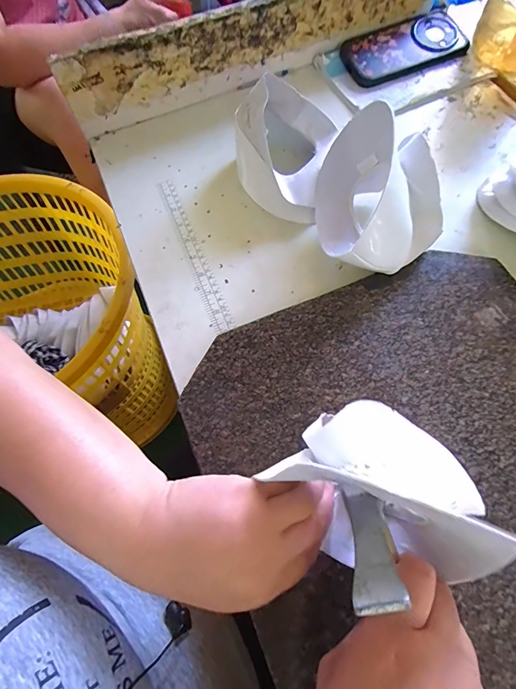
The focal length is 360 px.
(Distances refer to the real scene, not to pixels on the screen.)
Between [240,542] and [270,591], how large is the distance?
0.04 metres

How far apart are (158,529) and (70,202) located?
0.68m

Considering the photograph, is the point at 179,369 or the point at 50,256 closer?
the point at 179,369

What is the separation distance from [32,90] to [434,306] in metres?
0.83

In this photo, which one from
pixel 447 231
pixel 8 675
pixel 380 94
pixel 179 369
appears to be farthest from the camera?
pixel 380 94

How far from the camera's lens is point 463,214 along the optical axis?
15.98 inches

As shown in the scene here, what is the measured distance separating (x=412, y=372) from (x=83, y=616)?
0.29m

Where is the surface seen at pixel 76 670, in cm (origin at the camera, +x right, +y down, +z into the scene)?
(-9.4, 16.8, 18.6)

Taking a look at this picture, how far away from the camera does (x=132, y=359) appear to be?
71.1 centimetres

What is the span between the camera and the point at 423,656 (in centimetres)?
16.5

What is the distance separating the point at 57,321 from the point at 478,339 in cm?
74.7

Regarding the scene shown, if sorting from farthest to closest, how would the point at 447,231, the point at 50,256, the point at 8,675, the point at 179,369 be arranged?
the point at 50,256, the point at 447,231, the point at 179,369, the point at 8,675

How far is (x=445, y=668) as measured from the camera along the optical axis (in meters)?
0.17

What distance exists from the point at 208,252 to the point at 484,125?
15.39 inches

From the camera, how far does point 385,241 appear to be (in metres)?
0.32

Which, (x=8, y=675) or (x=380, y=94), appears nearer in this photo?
(x=8, y=675)

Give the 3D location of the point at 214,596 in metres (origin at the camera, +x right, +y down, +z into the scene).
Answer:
(-0.024, 0.139, 0.198)

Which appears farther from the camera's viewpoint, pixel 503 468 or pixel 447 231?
pixel 447 231

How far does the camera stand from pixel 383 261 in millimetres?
335

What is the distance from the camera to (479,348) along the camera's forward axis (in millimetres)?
323

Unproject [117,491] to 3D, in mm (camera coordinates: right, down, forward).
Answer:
(-79, 83, 203)

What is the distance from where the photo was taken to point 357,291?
0.35 m

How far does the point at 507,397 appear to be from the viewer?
0.30 m
